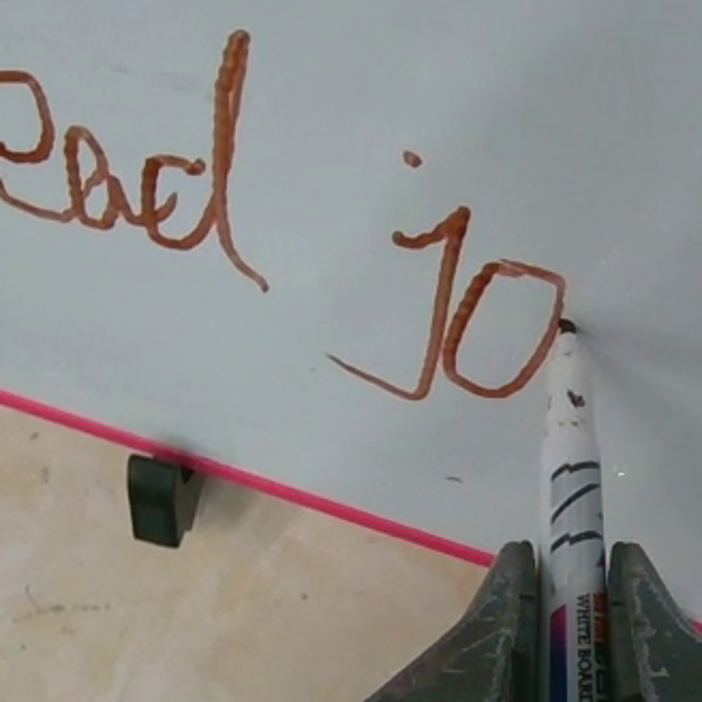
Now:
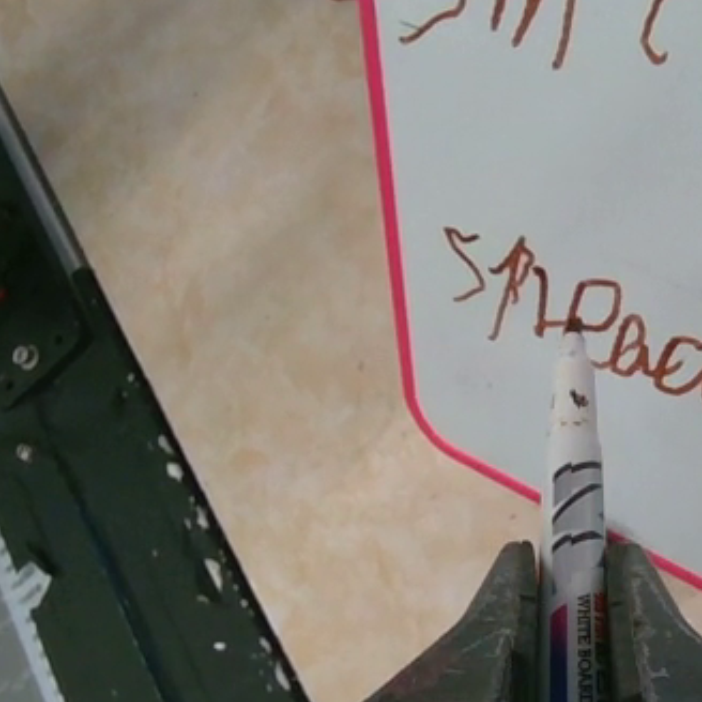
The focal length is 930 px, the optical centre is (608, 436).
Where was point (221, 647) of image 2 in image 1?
out of view
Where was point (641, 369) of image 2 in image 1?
[121, 215]
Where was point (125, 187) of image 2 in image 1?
out of view
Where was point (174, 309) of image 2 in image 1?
out of view
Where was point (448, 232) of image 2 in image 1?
out of view
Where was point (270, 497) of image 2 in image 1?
out of view
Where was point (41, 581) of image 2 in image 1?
out of view
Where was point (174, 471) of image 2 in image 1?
out of view
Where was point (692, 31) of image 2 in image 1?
out of view
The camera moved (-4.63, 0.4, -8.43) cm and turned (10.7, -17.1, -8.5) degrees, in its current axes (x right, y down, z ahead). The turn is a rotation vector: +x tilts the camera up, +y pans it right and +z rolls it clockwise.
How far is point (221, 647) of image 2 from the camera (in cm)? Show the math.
Same point in image 1: out of view, so can't triangulate
Depth by eye ≈ 45.0 cm
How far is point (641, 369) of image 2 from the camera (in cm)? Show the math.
Same point in image 1: (121, 215)
Lens distortion: small
Corrected for the turn = (121, 215) rotated by (-10.7, 17.1, 8.5) degrees = (464, 364)
Disparity in x = 464 − 641 = -177 px
Pixels from centre = 464 − 608 = -144 px
Depth = (focal length × move right − pixels from centre × move ahead) / disparity = (930 × (-4.63) − (-144) × (-8.43)) / (-177) = (-4305.9 − 1213.92) / (-177) = -5519.82 / (-177) = 31.2 cm
